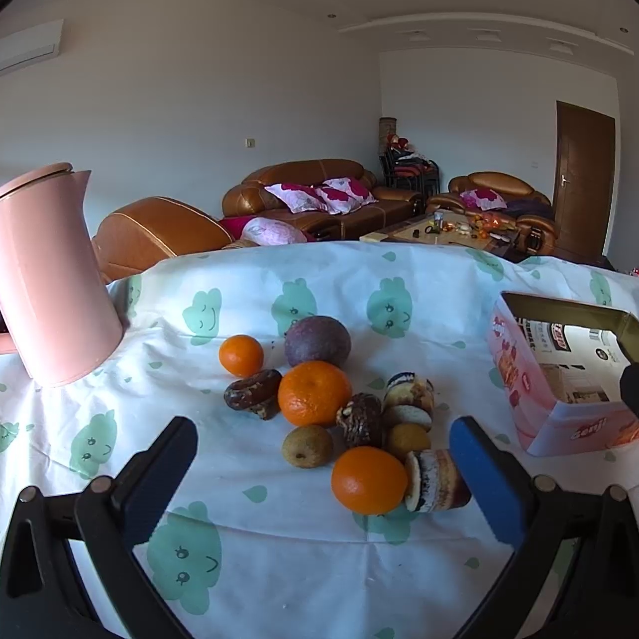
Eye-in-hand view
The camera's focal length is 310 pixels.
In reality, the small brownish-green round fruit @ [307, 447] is 0.029 m wide.
